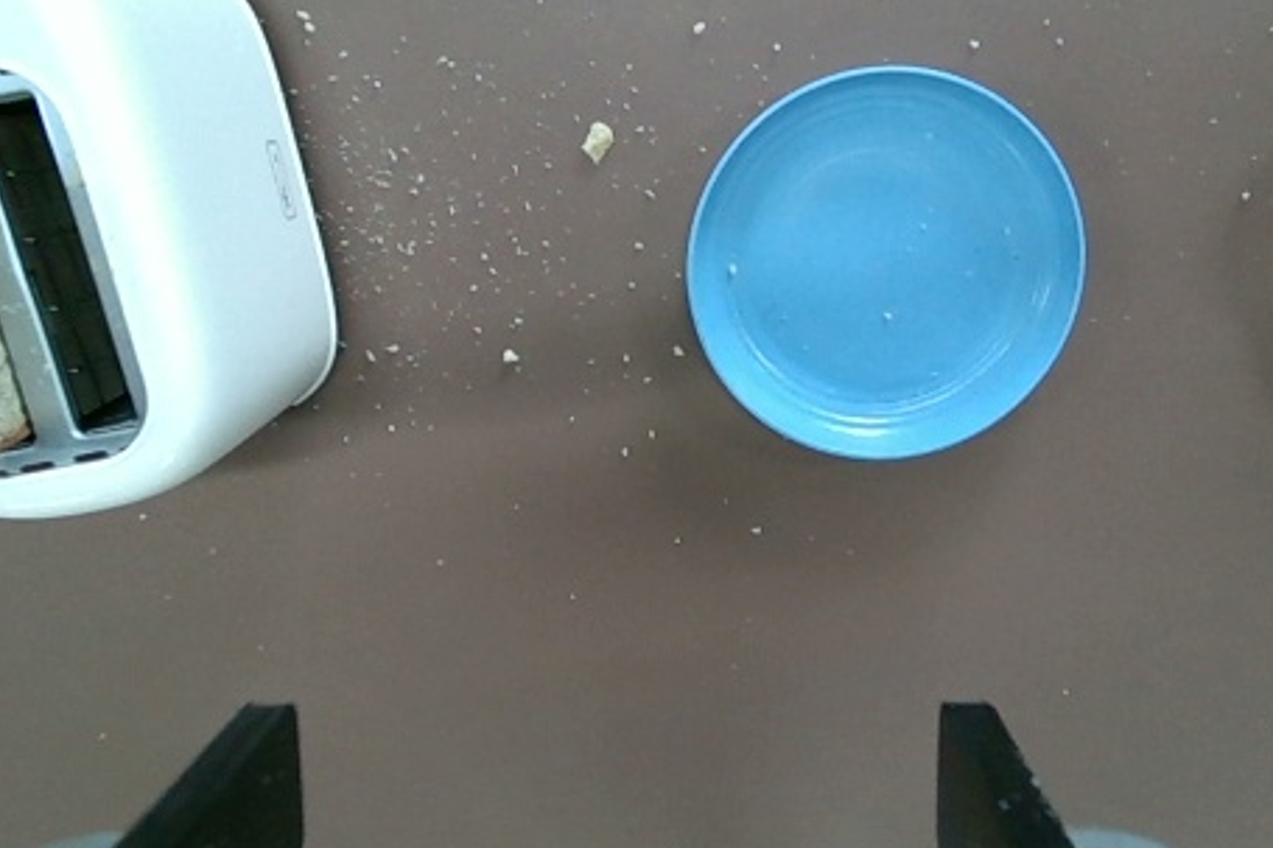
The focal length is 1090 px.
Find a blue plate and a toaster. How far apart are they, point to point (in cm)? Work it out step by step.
Blue plate: pixel (885, 242), depth ≈ 55.4 cm
Toaster: pixel (88, 82), depth ≈ 38.8 cm
Gap across the image ≈ 32.0 cm
Depth gap = 55.4 − 38.8 = 16.6 cm
Straight-line distance = √(gap across the image² + depth gap²) = √(32.0² + 16.6²) = 36.0 cm
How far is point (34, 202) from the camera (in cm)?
40.8
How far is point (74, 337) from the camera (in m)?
0.420
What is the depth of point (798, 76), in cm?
54.2
